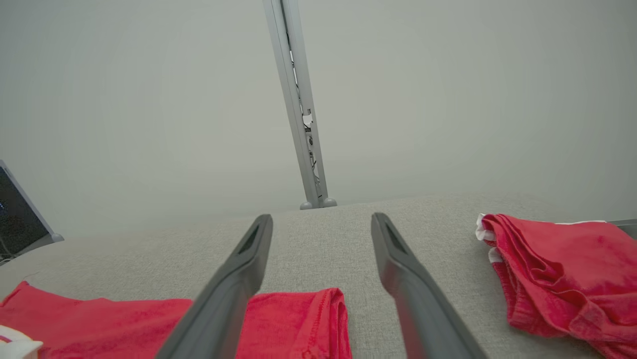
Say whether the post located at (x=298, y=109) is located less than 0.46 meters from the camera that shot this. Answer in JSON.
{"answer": false}

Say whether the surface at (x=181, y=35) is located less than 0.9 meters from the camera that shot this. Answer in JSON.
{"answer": true}

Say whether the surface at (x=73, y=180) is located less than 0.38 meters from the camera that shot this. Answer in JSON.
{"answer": false}

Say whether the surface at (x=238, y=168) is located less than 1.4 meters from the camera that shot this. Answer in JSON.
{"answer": true}

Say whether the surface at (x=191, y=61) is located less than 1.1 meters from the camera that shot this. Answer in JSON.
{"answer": true}

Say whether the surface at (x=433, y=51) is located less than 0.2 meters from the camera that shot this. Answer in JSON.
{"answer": false}

